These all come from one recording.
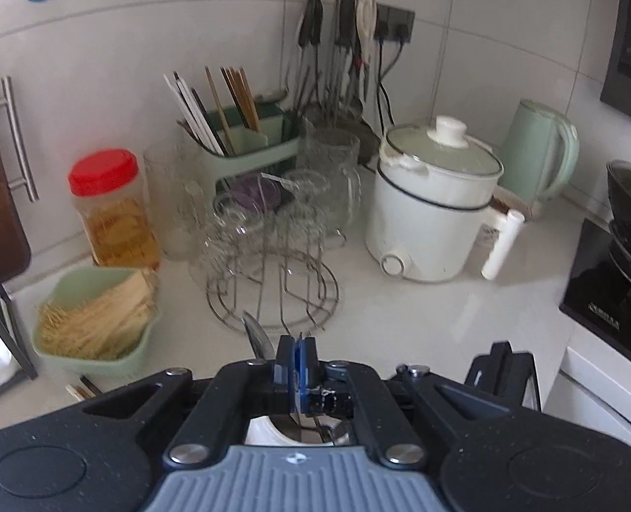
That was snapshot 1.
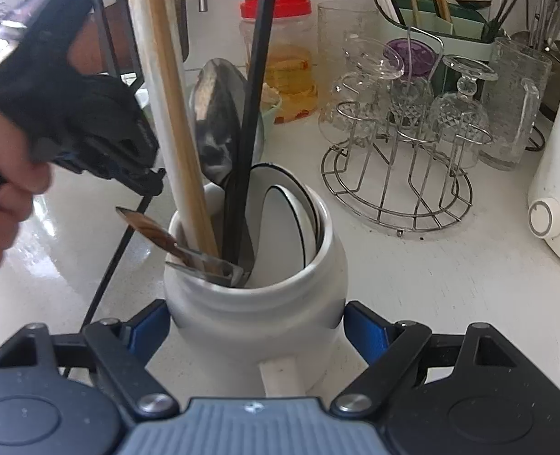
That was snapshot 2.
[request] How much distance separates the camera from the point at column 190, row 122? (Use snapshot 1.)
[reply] The distance from the camera to the point at column 190, row 122 is 41.8 centimetres.
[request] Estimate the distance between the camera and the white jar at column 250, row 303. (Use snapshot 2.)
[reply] The camera's distance to the white jar at column 250, row 303 comes out to 10.1 centimetres.
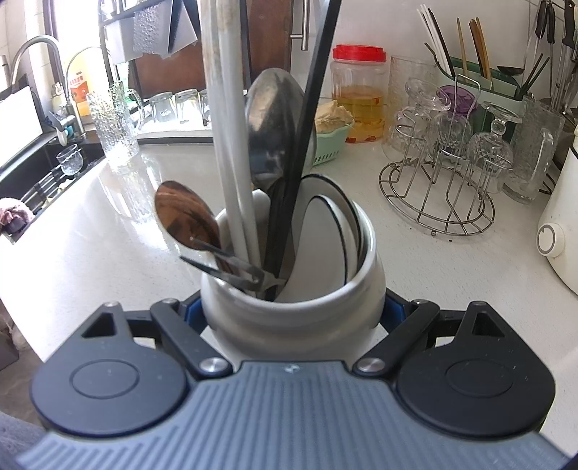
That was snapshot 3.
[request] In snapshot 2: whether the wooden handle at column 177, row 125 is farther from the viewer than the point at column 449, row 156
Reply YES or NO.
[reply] NO.
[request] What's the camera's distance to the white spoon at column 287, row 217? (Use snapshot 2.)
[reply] In camera coordinates, the white spoon at column 287, row 217 has a depth of 11.9 centimetres.
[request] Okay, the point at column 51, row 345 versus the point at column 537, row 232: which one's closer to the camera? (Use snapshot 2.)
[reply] Measured from the camera, the closer of the point at column 51, row 345 and the point at column 537, row 232 is the point at column 51, row 345.
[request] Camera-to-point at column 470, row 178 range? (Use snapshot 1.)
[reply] The image puts the point at column 470, row 178 at a depth of 40.5 centimetres.
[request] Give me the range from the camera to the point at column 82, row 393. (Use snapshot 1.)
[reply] The image puts the point at column 82, row 393 at a depth of 31.3 centimetres.
